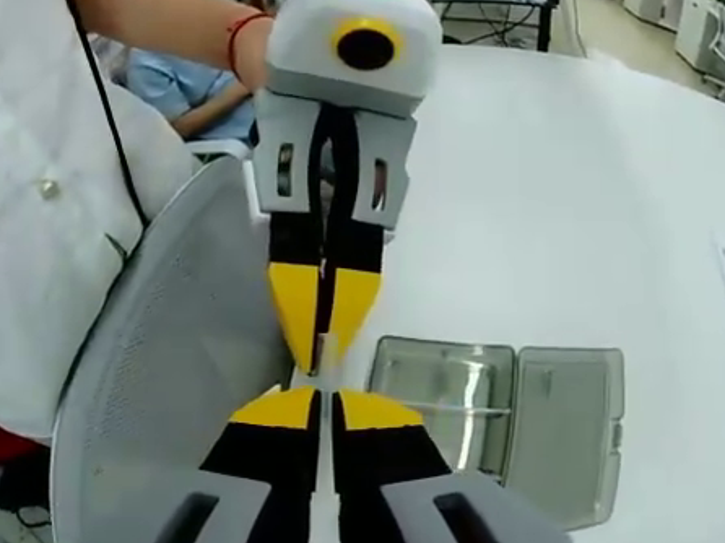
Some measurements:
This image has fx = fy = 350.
1. What is the true 3D distance from point [586, 82] to point [327, 272]? A rough figure will do. Tell me briefly.
My estimate is 66 centimetres.
2. What is the true 3D distance from point [480, 10] to point [124, 259]? A rough figure will do. Tell me briefly.
My estimate is 311 centimetres.
3. What is the true 3D distance from point [137, 257] to point [171, 410]? A rough figure will do. Tell me briefly.
My estimate is 13 centimetres.
4. I'd like the distance from the camera to point [124, 259]. A rough figure will do. Tell me briefly.
Looks like 21 centimetres.
5. Give the depth of point [480, 10] relative to the camera. A rough figure will do. Tell me briefly.
213 centimetres or so.
